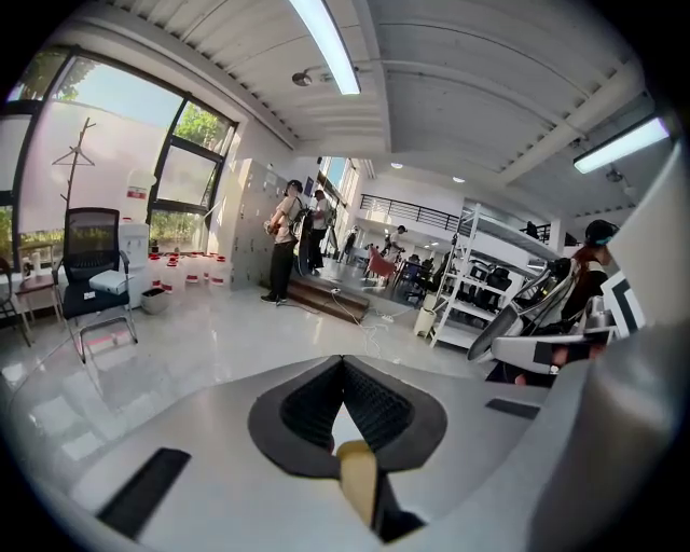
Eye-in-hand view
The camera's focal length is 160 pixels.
Of the point at (467, 328) and the point at (208, 372), the more distant from the viewpoint is the point at (467, 328).
The distance separating the point at (445, 203) and the point at (208, 372) is roughly 6.35 meters.
In this image, the depth of the point at (250, 156) is roughly 1.99 meters.
The depth of the point at (355, 304) exceeds that of the point at (357, 353) by 0.91 meters.
The point at (250, 156) lies at a distance from the point at (355, 304) of about 2.83 meters.
Judging by eye, the point at (445, 203) is 4.41 meters from the camera.
